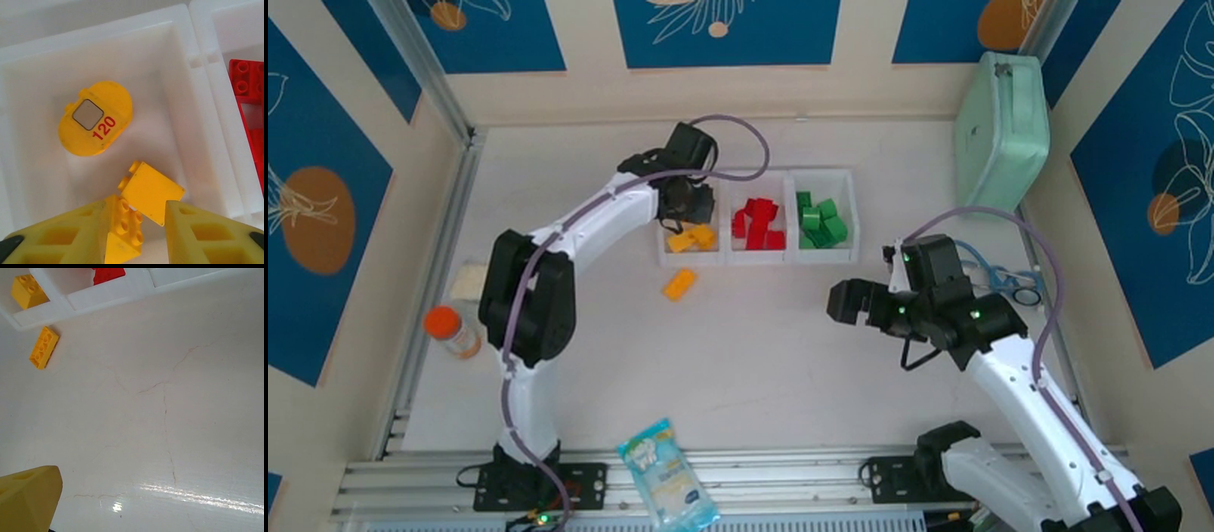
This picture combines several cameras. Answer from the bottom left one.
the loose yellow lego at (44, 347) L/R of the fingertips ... Left
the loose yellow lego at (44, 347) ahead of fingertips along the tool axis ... 27cm
